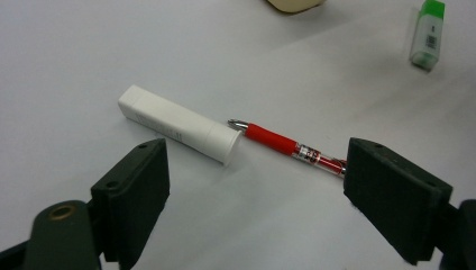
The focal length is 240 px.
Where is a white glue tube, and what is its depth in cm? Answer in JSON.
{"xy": [147, 109], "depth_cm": 17.1}
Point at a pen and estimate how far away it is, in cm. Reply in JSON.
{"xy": [276, 142], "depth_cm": 18.5}
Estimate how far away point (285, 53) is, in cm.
24.7
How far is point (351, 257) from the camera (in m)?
0.158
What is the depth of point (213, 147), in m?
0.163
